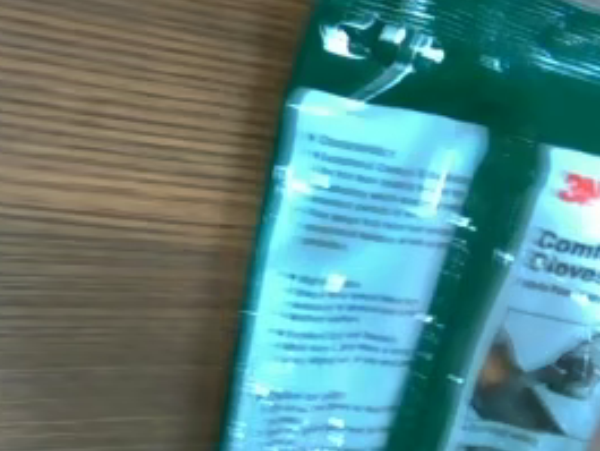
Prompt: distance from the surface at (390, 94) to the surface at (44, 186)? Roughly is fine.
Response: It comes to 9 cm.

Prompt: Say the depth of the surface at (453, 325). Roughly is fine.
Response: Around 21 cm.

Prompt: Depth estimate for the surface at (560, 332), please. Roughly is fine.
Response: Roughly 21 cm from the viewpoint.

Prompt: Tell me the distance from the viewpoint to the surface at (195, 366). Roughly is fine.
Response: Its depth is about 20 cm.

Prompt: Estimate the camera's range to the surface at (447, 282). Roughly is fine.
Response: The depth is 20 cm.

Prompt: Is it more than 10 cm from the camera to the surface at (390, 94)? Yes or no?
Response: Yes.

